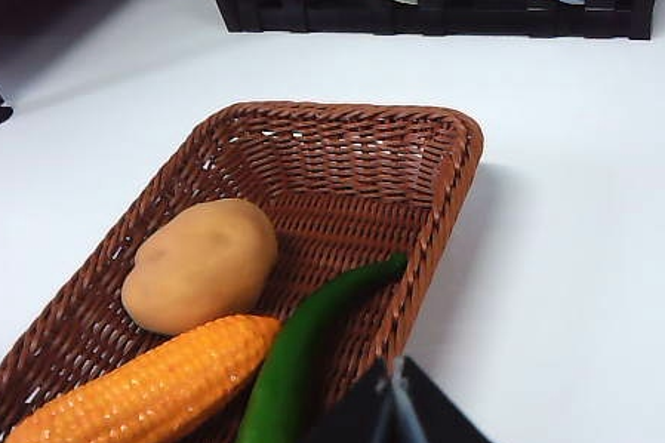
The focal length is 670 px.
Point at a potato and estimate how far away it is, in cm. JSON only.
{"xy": [199, 265], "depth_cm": 34.9}
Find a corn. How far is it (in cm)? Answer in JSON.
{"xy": [131, 408], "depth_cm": 30.7}
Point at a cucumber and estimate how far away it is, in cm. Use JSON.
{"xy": [298, 363], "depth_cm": 31.7}
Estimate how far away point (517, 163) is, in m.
0.46
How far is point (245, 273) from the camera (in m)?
0.36
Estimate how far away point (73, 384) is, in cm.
35.2
